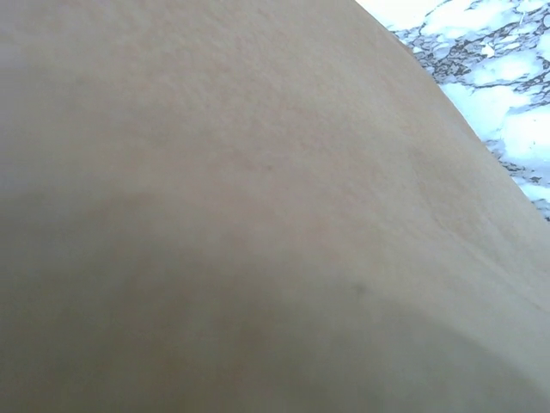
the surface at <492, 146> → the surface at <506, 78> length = 4.3 cm.
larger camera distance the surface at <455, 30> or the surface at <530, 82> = The surface at <455, 30>.
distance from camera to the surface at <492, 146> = 21.5 cm.
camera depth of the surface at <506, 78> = 21.2 cm.
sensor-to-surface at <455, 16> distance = 23.6 cm.
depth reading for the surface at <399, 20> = 26.4 cm.
